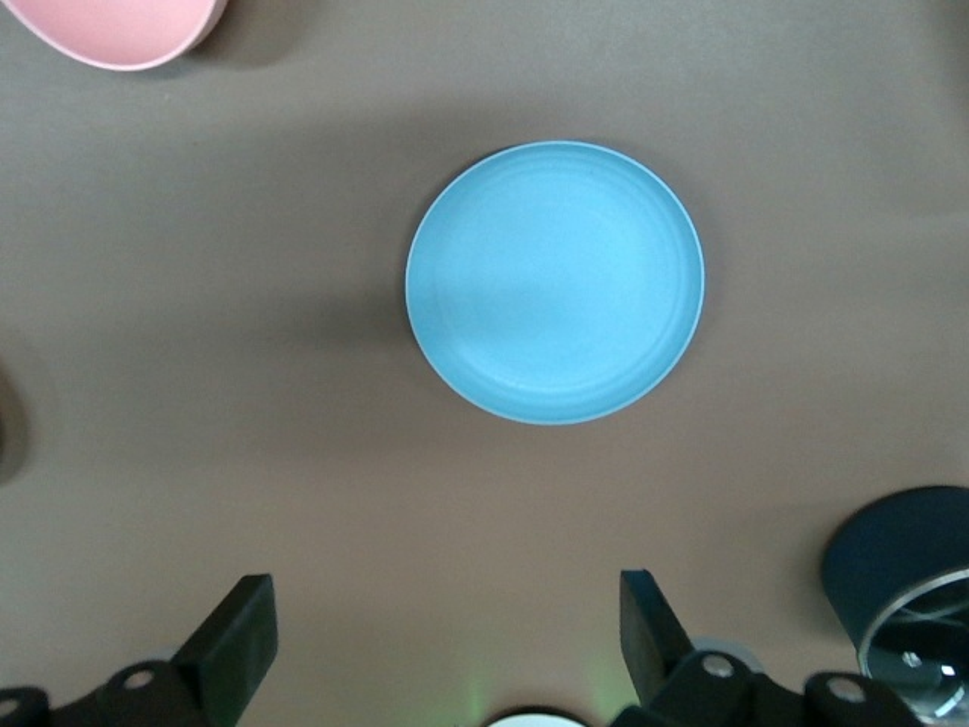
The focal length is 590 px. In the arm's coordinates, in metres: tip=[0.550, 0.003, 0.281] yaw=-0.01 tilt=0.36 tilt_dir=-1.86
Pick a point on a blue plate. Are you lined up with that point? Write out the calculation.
Blue plate: pixel (556, 261)
Going straight down, the gripper lands at: (506, 277)
Error right in the image ≈ 0.034 m
Error up in the image ≈ 0.012 m
Image right, in the arm's axes = (cos(yaw), sin(yaw)) = (cos(-0.01), sin(-0.01)) = (1.000, -0.010)
Image up, in the arm's axes = (-sin(yaw), cos(yaw)) = (0.010, 1.000)
Move = error right × image right + error up × image up = 0.034 × (1.000, -0.010) + 0.012 × (0.010, 1.000) = (0.034, 0.012) m
New position = tip + move = (0.550, 0.003) + (0.034, 0.012) = (0.584, 0.015) m
Length of the move = √(0.034² + 0.012²) = 0.036 m
Lined up (within 0.02 m)? 0.036 ≥ 0.02, so no
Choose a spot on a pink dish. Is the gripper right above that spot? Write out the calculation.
Pink dish: pixel (109, 34)
Going straight down, the gripper lands at: (506, 277)
Error right in the image ≈ -0.234 m
Error up in the image ≈ 0.153 m
Image right, in the arm's axes = (cos(yaw), sin(yaw)) = (cos(-0.01), sin(-0.01)) = (1.000, -0.010)
Image up, in the arm's axes = (-sin(yaw), cos(yaw)) = (0.010, 1.000)
Move = error right × image right + error up × image up = -0.234 × (1.000, -0.010) + 0.153 × (0.010, 1.000) = (-0.232, 0.155) m
New position = tip + move = (0.550, 0.003) + (-0.232, 0.155) = (0.318, 0.158) m
Length of the move = √((-0.232)² + 0.155²) = 0.279 m
Lined up (within 0.02 m)? 0.279 ≥ 0.02, so no
